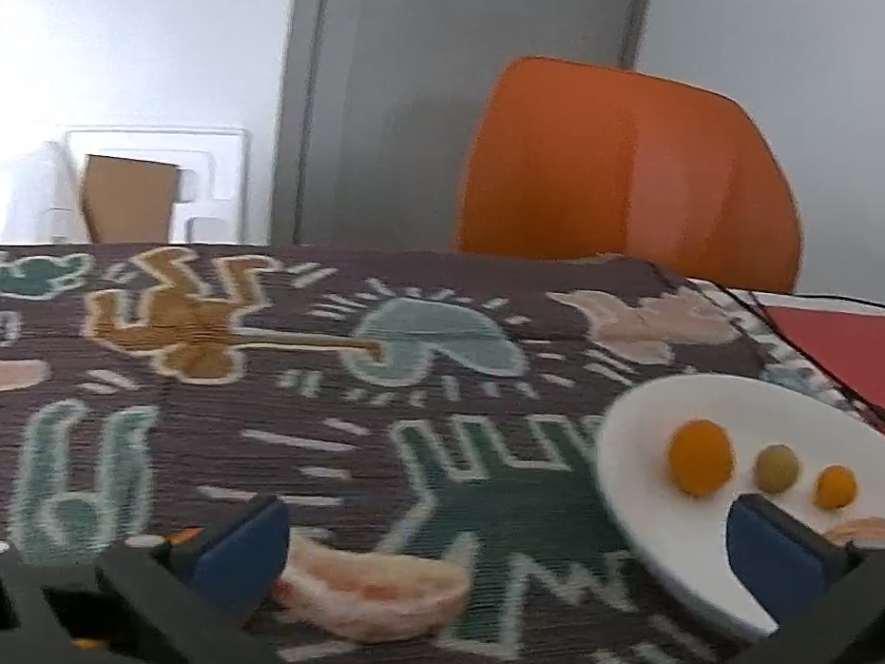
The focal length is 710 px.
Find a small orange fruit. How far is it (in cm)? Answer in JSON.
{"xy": [702, 460], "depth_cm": 34.0}
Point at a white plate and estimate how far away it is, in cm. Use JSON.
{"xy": [786, 418], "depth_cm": 39.1}
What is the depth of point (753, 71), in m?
1.330
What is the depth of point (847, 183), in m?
1.110
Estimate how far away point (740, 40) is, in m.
1.362
